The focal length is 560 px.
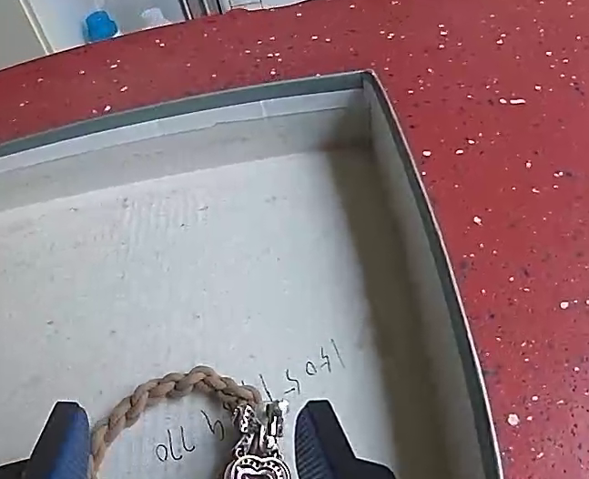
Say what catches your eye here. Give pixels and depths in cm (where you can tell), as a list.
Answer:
- tray [432,239]: 15.7 cm
- braided bracelet [157,462]

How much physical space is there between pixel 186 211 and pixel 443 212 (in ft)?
0.325

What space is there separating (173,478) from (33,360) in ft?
0.236

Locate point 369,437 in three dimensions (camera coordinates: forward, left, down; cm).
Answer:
(15.2, -2.3, 5.5)

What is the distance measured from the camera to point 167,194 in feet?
0.735

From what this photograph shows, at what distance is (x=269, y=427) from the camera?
0.152 metres

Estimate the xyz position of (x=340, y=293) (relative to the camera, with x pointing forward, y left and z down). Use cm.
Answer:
(18.4, -1.5, 1.8)

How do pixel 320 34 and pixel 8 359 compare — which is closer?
pixel 8 359

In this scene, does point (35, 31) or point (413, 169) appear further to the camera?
point (35, 31)

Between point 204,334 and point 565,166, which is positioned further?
point 565,166

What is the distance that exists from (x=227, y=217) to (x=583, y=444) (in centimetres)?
14.9

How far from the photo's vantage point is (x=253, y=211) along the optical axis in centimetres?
21.2

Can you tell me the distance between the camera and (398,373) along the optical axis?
0.163m

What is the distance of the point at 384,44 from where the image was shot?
0.921 ft

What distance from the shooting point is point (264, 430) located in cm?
15.0

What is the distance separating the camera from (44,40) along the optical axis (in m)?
0.834

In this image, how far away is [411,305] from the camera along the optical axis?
175 mm

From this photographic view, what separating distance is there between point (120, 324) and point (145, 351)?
16 millimetres
